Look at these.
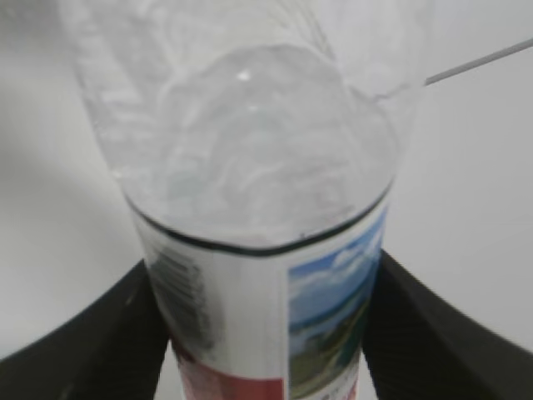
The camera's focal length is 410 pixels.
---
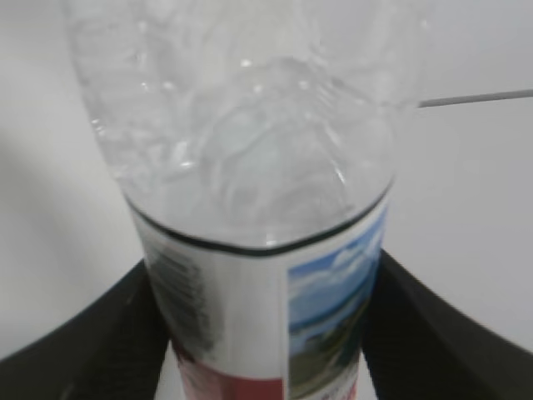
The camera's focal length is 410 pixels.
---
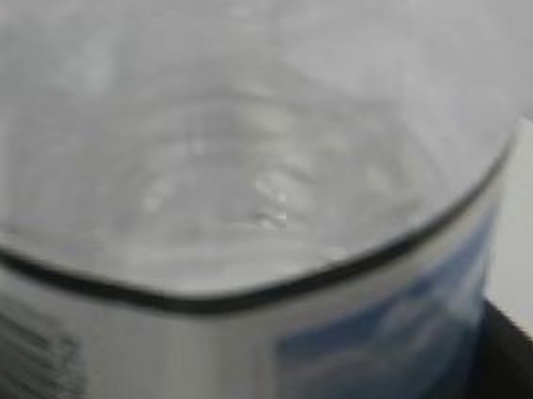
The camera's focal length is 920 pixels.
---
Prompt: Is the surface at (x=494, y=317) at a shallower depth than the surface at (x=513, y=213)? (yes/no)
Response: Yes.

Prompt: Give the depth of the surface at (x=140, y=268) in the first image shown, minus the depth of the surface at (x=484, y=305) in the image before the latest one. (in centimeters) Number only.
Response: -16.8

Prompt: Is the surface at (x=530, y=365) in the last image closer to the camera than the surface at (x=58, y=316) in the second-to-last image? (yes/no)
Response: Yes.

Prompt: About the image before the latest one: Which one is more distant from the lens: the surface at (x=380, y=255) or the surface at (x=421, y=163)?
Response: surface at (x=421, y=163)

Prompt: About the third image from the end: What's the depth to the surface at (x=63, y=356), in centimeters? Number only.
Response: 6.8

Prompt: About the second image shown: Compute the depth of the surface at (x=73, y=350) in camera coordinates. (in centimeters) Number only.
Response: 7.0

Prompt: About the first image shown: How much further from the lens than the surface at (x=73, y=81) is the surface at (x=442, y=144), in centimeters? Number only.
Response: 5.8

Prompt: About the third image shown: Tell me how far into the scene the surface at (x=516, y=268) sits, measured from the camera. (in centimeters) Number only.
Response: 29.9

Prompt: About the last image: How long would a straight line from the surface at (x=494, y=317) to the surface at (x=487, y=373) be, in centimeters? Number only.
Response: 1.4

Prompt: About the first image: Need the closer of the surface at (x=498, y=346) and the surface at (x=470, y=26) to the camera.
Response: surface at (x=498, y=346)

